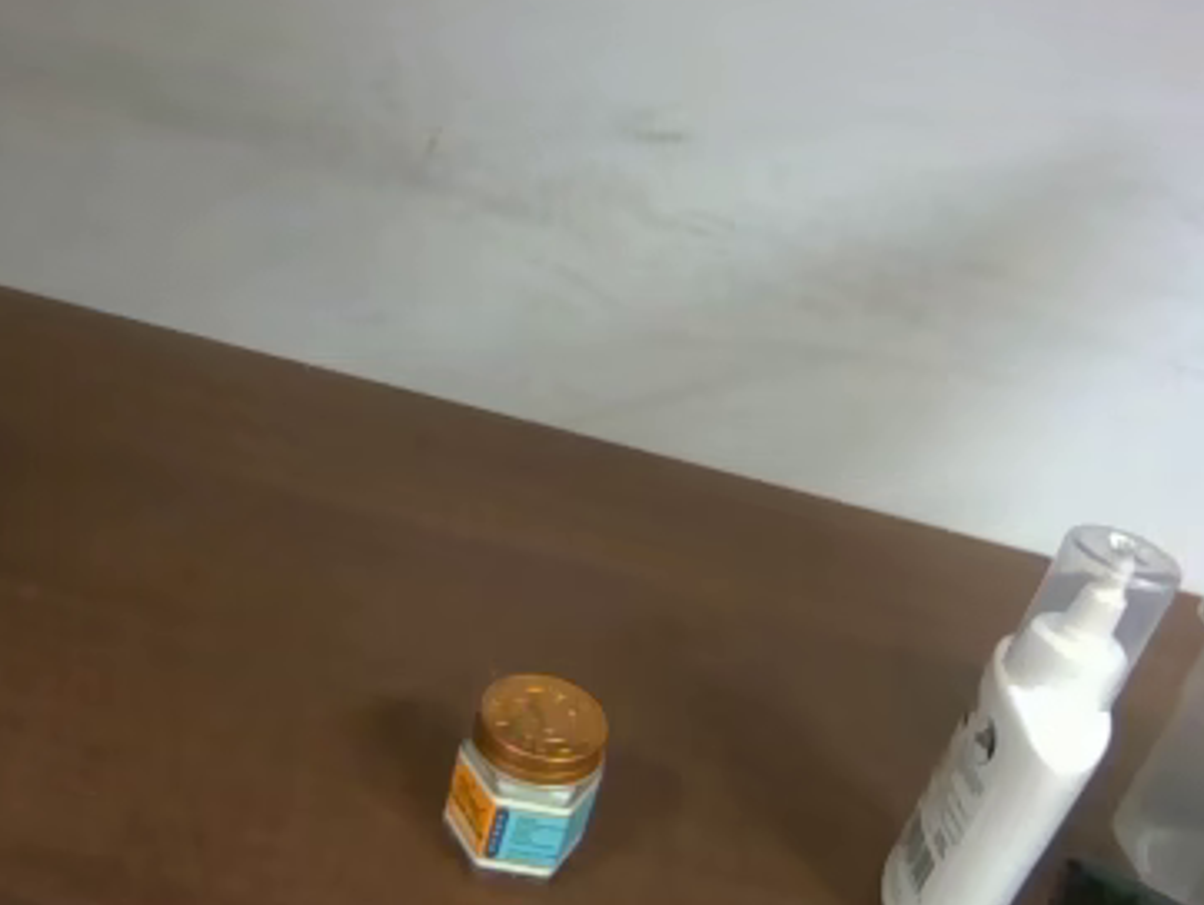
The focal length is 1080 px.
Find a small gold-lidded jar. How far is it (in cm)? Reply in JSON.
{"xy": [527, 776], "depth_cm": 30.2}
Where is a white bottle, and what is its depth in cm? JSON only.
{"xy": [1029, 743], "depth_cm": 28.1}
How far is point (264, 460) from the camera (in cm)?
52.5
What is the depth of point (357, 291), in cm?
61.5
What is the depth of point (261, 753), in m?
0.350
